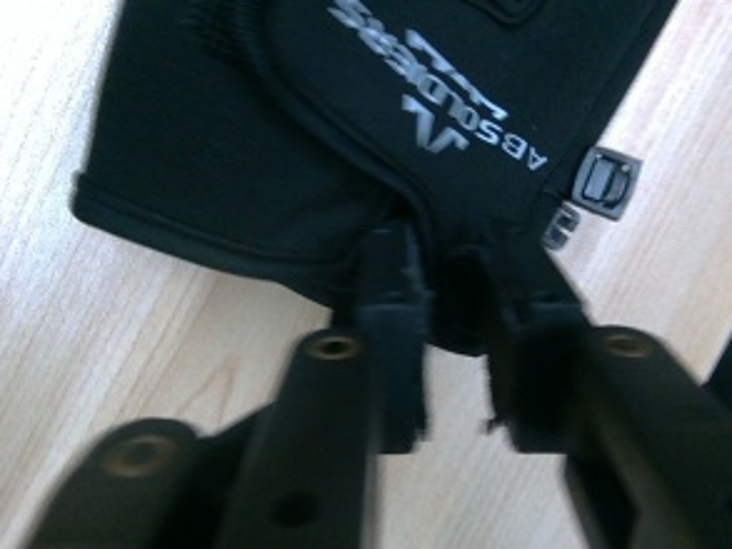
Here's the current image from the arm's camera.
Checking: how far is the surface at (113,155) from my camera right now?
(A) 5.6 cm (B) 1.8 cm (C) 3.2 cm (D) 10.0 cm
D
Checking: how far is the surface at (321,230) from my camera right now?
(A) 18.8 cm (B) 65.5 cm (C) 35.1 cm (D) 10.1 cm
D
Checking: how far is the surface at (685,11) from my camera right now?
(A) 46.1 cm (B) 85.3 cm (C) 24.9 cm (D) 13.5 cm
D
Checking: how far is the surface at (623,143) from my camera right now?
(A) 4.6 cm (B) 2.6 cm (C) 7.9 cm (D) 13.8 cm
D
Checking: how far is the surface at (151,230) from my camera right now?
(A) 19.9 cm (B) 10.3 cm (C) 38.4 cm
B
